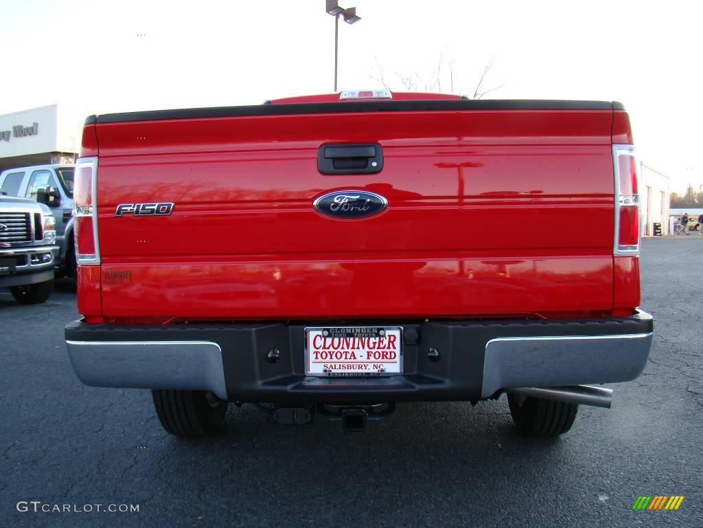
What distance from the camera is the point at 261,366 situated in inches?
86.3

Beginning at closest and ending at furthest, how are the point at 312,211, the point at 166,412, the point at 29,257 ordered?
the point at 312,211 → the point at 166,412 → the point at 29,257

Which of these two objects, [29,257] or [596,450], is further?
[29,257]

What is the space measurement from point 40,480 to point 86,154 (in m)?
1.67

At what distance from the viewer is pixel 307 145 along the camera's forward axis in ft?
7.22

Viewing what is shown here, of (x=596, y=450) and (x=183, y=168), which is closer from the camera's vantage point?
(x=183, y=168)

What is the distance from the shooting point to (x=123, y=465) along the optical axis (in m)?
2.81

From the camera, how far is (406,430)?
3.20m

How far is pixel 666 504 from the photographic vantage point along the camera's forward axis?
93.5 inches

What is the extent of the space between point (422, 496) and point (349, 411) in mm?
606

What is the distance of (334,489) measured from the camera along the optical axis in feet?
8.32

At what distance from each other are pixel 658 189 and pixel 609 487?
5302cm

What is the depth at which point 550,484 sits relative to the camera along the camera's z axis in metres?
2.55

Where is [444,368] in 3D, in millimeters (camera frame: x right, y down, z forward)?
(384, 432, 2160)

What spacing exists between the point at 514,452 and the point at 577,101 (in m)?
1.86

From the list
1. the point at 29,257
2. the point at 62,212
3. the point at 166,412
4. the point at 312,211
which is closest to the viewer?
the point at 312,211

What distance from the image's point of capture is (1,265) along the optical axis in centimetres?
701

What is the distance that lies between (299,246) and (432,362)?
74 cm

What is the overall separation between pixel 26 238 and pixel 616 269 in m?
7.84

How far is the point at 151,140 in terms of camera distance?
2242 millimetres

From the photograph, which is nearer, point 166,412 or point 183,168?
point 183,168

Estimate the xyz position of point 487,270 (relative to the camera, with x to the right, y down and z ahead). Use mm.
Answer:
(561, 27, 2154)

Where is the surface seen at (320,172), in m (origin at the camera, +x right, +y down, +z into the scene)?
(-0.13, -0.38, 2.19)
